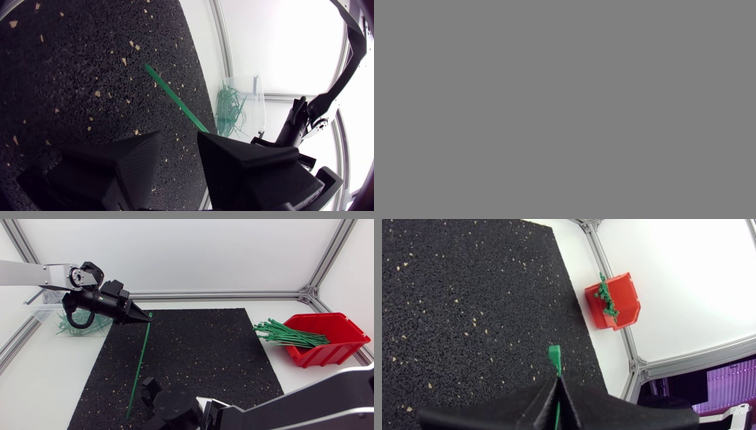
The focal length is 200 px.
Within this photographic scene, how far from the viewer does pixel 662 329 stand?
807 mm

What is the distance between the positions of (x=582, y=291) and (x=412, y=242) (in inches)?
19.06

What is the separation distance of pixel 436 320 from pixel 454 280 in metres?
0.061

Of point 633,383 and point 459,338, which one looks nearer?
point 459,338

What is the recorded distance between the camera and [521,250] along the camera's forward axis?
14.11 inches

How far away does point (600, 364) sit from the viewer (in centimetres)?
58.2

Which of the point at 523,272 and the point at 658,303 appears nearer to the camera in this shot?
the point at 523,272

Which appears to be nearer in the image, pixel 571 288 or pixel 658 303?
pixel 571 288

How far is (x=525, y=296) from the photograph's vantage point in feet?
1.104

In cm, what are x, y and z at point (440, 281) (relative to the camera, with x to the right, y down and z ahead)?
(-15.6, -5.3, 20.1)

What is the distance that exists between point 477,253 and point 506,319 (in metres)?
0.111

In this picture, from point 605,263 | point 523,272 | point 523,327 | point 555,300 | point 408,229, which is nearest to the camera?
point 408,229

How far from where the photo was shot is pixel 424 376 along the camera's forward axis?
0.160m

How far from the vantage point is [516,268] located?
0.335m

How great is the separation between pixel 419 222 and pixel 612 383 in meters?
0.651

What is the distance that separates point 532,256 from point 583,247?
390 mm

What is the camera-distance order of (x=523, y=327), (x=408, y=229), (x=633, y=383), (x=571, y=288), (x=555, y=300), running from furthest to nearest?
(x=633, y=383) > (x=571, y=288) > (x=555, y=300) > (x=523, y=327) > (x=408, y=229)

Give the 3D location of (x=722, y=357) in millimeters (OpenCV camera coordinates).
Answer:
(684, 139, 678)

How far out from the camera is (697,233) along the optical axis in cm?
62.8

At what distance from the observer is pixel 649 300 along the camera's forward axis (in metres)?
0.798

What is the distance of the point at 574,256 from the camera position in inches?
24.33

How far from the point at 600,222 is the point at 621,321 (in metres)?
0.477

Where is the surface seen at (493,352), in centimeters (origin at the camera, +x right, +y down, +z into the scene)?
(-10.1, 3.8, 25.1)
